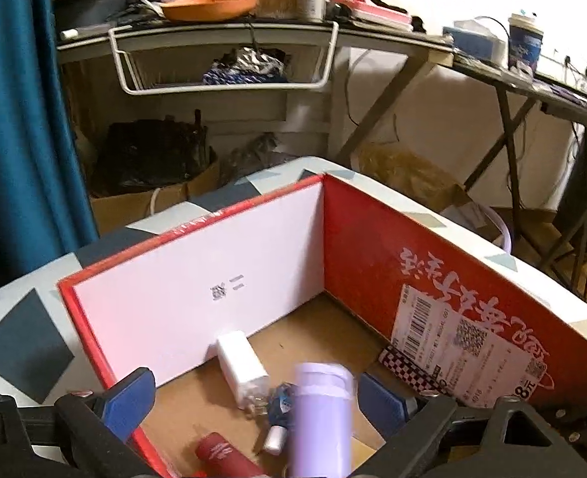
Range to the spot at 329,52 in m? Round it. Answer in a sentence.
It's roughly 0.54 m from the lens.

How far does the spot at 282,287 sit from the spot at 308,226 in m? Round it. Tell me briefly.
Close to 0.06 m.

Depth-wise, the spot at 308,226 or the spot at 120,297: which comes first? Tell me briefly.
the spot at 120,297

